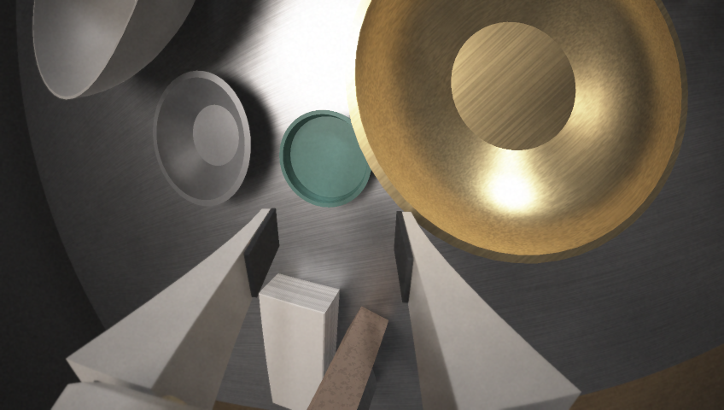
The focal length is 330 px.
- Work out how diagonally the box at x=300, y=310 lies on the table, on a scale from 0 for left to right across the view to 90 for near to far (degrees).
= 85
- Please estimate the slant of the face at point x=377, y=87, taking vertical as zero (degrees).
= 30
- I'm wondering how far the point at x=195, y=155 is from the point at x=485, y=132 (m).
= 0.184
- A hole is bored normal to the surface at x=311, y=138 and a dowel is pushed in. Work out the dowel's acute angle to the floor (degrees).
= 90
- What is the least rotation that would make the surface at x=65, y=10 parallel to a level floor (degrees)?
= 73
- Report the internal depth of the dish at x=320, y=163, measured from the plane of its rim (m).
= 0.006
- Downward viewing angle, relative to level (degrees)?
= 66
